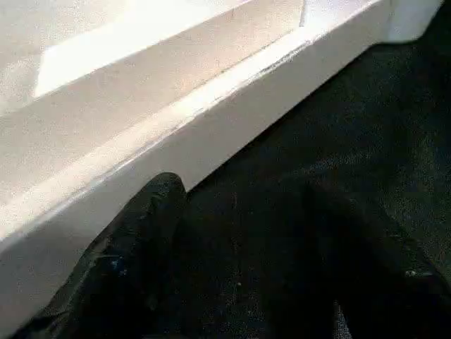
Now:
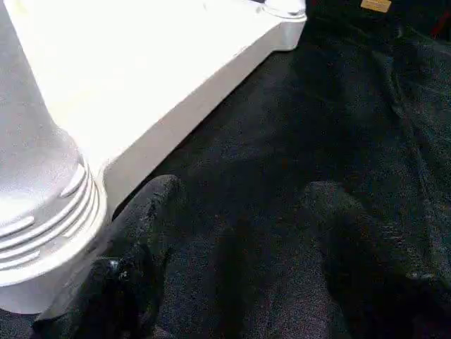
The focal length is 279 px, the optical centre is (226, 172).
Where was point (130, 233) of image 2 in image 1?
on the gripper
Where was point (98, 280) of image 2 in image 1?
on the gripper
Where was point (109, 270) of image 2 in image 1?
on the gripper
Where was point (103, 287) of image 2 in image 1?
on the gripper
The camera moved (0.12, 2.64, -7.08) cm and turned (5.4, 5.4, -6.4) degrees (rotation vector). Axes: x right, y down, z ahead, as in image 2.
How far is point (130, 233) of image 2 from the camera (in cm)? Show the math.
Match in image 1: it moves with the camera, so can't triangulate
Depth ≈ 7.7 cm
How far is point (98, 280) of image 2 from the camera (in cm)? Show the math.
Match in image 1: it moves with the camera, so can't triangulate
Depth ≈ 6.4 cm
